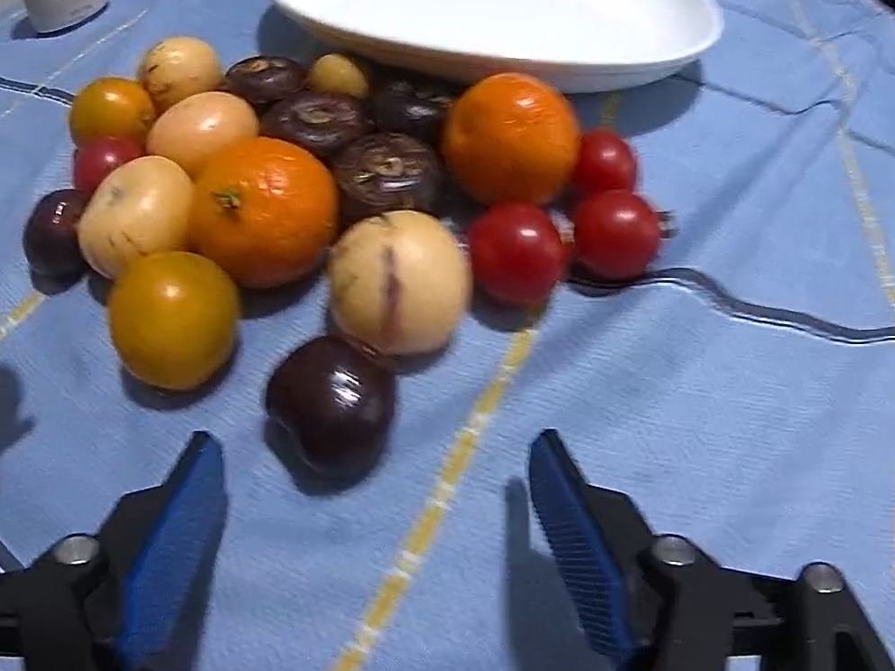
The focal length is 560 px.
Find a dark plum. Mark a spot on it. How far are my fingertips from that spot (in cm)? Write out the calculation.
Where the fingertips would meet: pixel (382, 451), depth ≈ 12.9 cm
Dark plum: pixel (330, 405), depth ≈ 12.3 cm
Ahead = object depth - fingertip depth = 12.3 - 12.9 = -0.6 cm
Right of the fingertips ≈ -1.2 cm
Down from the fingertips ≈ -1.2 cm
Straight-line distance = √(ahead² + right² + down²) = √((-0.6)² + (-1.2)² + (-1.2)²) = 1.8 cm
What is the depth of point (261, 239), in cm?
15.0
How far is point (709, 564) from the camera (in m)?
0.068
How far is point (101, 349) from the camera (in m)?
0.163
